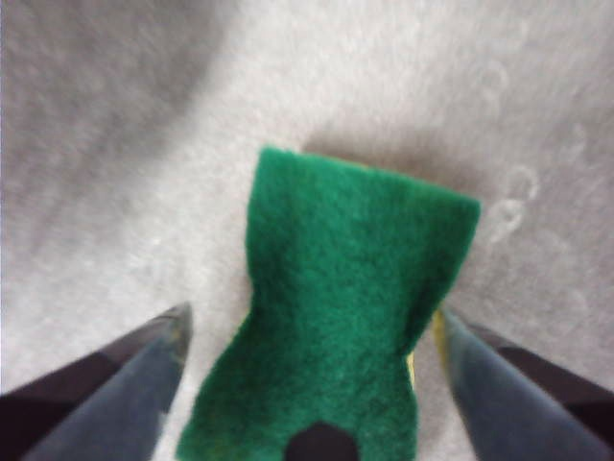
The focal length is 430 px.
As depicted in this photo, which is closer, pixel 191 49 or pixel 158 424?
pixel 158 424

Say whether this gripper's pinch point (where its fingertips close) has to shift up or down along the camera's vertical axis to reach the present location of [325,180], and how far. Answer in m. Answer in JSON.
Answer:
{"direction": "up", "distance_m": 0.040}

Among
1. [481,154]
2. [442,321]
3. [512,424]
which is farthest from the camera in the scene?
[481,154]

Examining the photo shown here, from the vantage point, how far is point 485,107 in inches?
6.12

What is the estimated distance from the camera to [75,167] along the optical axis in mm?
166

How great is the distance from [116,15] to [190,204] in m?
0.08

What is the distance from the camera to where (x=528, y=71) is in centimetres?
15.5

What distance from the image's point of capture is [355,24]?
16.2 cm

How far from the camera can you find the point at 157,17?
168mm

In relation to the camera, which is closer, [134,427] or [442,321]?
[134,427]

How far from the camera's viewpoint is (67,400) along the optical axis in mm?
75

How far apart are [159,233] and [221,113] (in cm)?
5.1

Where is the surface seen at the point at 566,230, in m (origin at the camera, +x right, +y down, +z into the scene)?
(0.087, 0.001, 0.150)

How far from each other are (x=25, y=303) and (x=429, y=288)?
150 millimetres

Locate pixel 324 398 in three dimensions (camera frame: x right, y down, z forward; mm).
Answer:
(3, 46, 119)

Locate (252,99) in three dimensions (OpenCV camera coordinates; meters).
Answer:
(-0.023, -0.049, 0.163)

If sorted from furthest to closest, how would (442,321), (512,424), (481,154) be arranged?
(481,154), (442,321), (512,424)

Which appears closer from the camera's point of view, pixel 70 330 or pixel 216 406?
pixel 216 406

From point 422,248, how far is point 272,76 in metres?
0.09

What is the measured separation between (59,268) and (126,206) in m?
0.04

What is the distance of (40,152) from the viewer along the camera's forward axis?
16.7cm

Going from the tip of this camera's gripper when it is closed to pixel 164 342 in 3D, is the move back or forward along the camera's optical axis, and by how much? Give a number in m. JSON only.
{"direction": "back", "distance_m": 0.029}

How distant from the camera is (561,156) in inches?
5.99

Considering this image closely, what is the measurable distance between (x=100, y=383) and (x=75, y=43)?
143 mm

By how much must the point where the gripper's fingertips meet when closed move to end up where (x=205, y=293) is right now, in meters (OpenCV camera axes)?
(-0.040, -0.002, 0.026)

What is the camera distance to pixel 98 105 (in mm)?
167

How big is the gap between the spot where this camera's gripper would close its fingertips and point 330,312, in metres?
0.01
